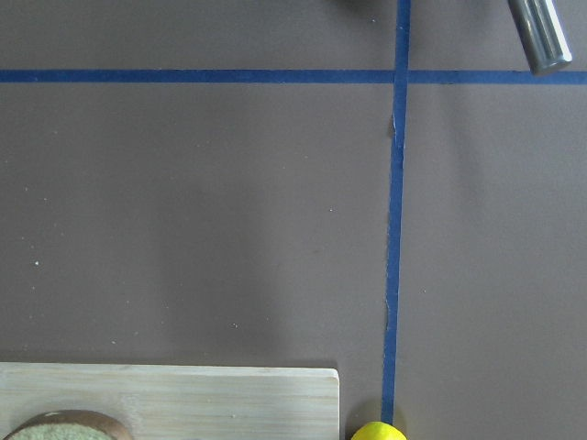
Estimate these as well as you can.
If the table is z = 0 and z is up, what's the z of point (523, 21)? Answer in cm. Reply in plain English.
It's 11 centimetres up.
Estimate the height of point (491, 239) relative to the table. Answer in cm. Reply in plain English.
It's 0 centimetres up.
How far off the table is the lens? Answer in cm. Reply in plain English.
It's 34 centimetres up.
